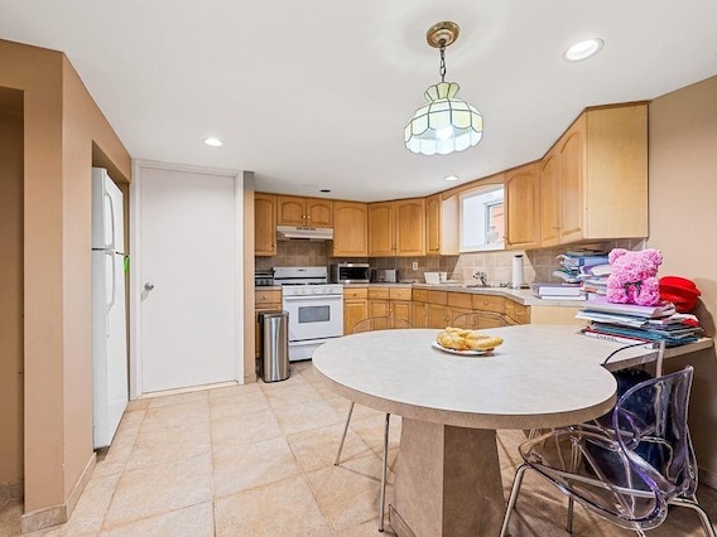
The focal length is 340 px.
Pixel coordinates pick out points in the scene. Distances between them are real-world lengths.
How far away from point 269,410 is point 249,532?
47.9 inches

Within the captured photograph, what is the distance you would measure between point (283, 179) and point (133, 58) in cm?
203

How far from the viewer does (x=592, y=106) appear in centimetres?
198

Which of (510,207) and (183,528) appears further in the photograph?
(510,207)

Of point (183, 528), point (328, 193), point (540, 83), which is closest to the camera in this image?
point (183, 528)

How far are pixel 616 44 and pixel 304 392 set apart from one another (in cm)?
300

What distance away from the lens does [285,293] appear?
3782 millimetres

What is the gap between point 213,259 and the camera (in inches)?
122

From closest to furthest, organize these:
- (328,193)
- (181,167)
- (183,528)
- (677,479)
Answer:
(677,479) → (183,528) → (181,167) → (328,193)

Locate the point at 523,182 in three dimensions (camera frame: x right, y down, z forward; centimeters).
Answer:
(148, -78, 306)

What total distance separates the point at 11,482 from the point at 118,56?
2056 mm

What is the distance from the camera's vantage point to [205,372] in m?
3.09

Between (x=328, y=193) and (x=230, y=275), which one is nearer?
(x=230, y=275)

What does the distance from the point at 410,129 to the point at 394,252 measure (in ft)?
10.8

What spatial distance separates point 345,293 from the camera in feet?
13.8

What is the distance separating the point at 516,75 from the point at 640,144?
3.12 feet

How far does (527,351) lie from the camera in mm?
1334

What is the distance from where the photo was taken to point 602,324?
64.4 inches

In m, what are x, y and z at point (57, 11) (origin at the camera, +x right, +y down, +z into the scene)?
(-1.10, -0.94, 1.22)

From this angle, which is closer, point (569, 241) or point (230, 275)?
point (569, 241)

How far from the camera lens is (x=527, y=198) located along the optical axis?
302cm

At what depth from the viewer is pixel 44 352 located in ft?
4.62

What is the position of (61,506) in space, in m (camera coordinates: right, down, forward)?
(-1.30, 1.04, 1.46)
